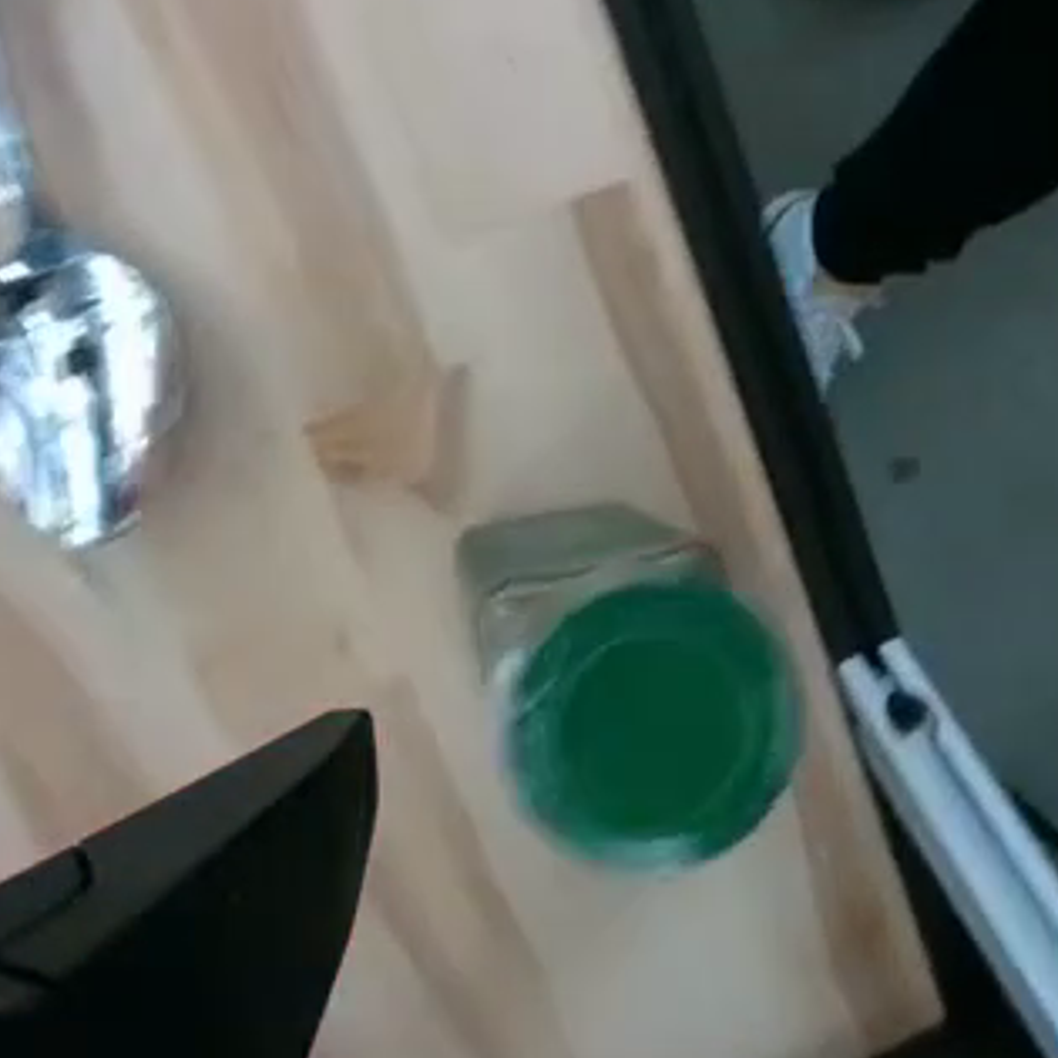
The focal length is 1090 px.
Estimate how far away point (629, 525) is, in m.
0.258
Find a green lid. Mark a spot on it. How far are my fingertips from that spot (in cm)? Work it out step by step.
Where the fingertips would meet: pixel (735, 750), depth: about 11.0 cm
Green lid: pixel (649, 757), depth: about 15.5 cm
Forward = object depth - fingertip depth = 15.5 - 11.0 = 4.5 cm
Right of the fingertips: about -0.8 cm
Down from the fingertips: about 0.9 cm
Distance = sqrt(forward^2 + right^2 + down^2) = sqrt(4.5^2 + (-0.8)^2 + 0.9^2) = 4.7 cm
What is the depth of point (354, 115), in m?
0.235
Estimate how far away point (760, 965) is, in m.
0.286
